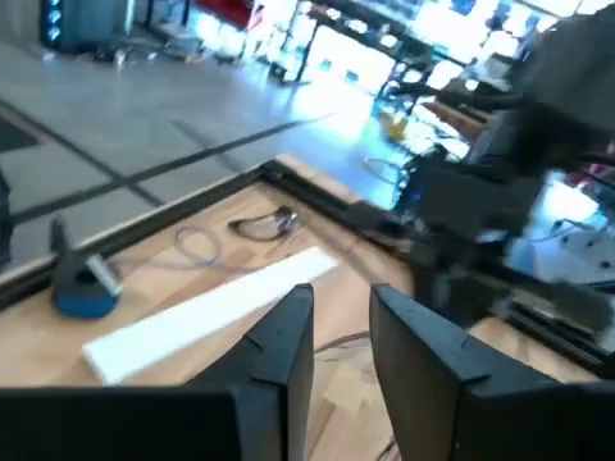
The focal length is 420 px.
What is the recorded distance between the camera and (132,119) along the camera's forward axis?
2.74 meters

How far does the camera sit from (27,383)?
37.0 cm

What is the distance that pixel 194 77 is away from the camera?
385.7 centimetres

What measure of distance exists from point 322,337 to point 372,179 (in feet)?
9.55

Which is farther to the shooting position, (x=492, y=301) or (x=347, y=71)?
(x=347, y=71)

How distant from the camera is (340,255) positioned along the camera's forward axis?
72.3cm

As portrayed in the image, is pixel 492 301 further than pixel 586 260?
No

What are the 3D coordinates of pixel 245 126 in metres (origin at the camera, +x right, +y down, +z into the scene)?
(-0.497, -0.837, 3.340)

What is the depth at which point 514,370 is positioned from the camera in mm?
62

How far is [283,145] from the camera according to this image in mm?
3296

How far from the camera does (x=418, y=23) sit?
3972 millimetres

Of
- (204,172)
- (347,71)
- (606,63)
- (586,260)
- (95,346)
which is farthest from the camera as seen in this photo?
(347,71)

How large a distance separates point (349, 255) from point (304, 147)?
2778 mm

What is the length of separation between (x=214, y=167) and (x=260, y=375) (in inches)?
104.57

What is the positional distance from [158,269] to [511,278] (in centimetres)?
43.2

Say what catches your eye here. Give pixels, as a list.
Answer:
- small wire coil [265,224]

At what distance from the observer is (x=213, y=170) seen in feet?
8.42

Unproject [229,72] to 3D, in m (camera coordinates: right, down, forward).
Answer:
(-0.820, -1.676, 4.408)
